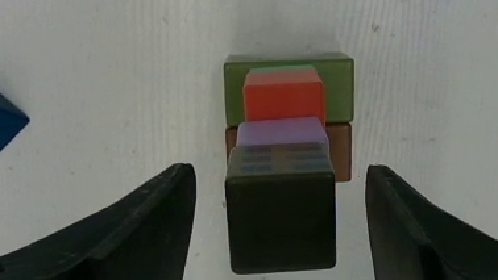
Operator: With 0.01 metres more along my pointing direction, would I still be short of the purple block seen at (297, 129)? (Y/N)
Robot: Y.
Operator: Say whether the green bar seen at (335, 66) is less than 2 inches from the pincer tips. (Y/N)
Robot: N.
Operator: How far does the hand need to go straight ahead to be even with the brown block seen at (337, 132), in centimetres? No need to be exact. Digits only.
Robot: 7
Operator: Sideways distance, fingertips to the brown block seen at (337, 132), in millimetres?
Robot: right 25
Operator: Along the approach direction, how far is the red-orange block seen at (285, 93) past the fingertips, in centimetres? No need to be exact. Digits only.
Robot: 5
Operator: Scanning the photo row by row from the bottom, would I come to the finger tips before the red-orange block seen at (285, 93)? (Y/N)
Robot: Y.
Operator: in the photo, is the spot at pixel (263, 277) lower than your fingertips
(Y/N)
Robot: Y.
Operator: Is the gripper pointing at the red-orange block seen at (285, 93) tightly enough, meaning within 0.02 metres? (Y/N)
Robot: Y.
